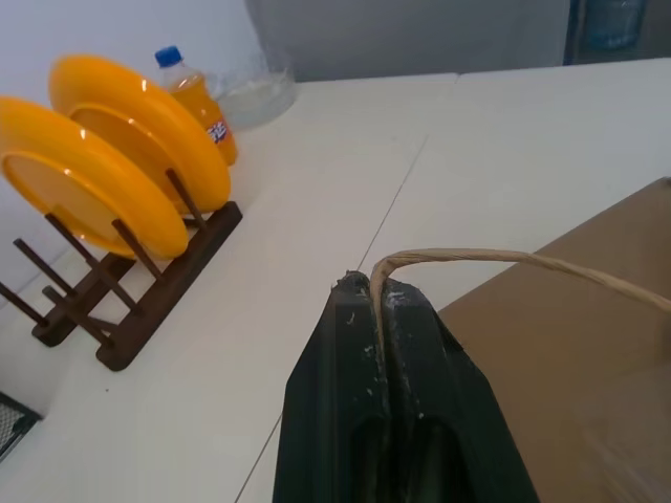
### dist the spot at (x=164, y=252) to the spot at (x=62, y=208)? (Unit: mm)
96 mm

### Need the closer of the spot at (x=164, y=252) and the spot at (x=509, y=460) to the camera.
the spot at (x=509, y=460)

### need distance the spot at (x=93, y=201) to the spot at (x=221, y=274)
(Unit: mm)
133 mm

### Is the spot at (x=221, y=274) further away from the camera than the spot at (x=25, y=111)? Yes or no?
yes

### So how far away from us is the spot at (x=62, y=208) in this picture? (Unit: mm)
370 mm

### How far is it from the spot at (x=25, y=111) over to the spot at (x=228, y=383)? (Unit: mm)
246 mm

### How far back from the lens is the spot at (x=228, y=383)? (Unit: mm)
326 mm

